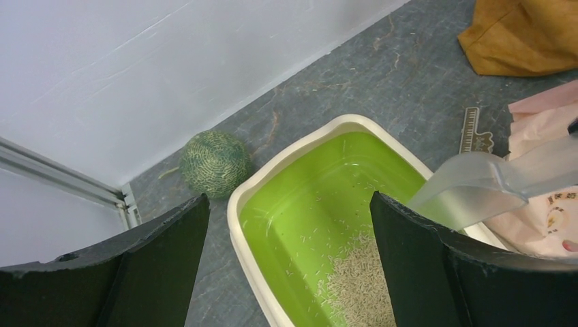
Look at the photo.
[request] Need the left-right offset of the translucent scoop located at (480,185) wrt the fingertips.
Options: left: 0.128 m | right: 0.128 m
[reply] right: 0.128 m
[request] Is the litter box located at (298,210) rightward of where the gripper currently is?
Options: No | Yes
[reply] Yes
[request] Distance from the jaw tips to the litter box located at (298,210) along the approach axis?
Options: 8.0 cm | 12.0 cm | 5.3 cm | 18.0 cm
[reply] 18.0 cm
